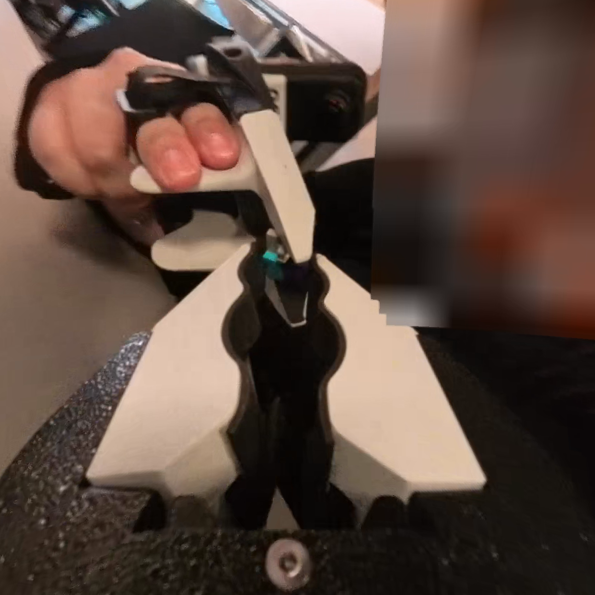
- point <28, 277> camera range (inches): 7
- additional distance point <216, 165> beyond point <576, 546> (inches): 3
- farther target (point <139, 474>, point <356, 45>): point <356, 45>
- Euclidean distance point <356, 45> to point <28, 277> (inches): 189
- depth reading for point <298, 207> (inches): 5
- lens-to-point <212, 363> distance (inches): 3
